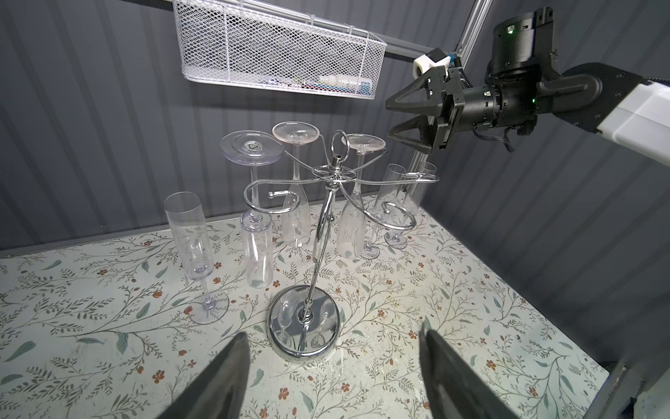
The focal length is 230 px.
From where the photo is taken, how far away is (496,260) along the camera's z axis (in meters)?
0.762

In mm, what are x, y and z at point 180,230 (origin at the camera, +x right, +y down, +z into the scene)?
(-216, 27, 327)

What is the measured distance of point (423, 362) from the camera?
0.091 m

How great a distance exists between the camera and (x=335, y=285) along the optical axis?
22.13 inches

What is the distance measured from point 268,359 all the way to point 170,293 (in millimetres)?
240

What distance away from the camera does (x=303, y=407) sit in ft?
1.233

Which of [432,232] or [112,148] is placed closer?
[112,148]

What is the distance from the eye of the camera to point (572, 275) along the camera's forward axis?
1.975 feet

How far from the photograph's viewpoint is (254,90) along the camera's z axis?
55.1cm

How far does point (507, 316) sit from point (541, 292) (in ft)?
0.601

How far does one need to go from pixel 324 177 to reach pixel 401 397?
388mm

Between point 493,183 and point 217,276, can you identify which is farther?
point 493,183

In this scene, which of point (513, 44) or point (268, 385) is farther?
point (268, 385)

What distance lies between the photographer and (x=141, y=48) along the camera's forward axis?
1.385 feet

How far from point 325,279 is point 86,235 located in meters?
0.576

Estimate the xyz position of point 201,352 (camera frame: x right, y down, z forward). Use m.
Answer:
(-0.232, 0.231, 0.406)

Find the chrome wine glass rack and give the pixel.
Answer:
(304, 321)

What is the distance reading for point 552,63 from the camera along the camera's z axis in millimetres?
287
